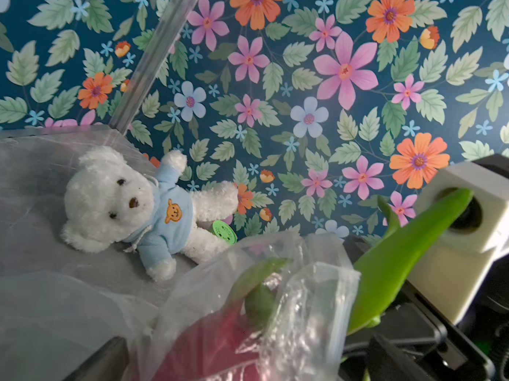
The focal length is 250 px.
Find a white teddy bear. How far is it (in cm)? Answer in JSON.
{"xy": [125, 206], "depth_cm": 35.2}
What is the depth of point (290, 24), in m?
0.539
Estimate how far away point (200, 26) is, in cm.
57.3
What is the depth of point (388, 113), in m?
0.560
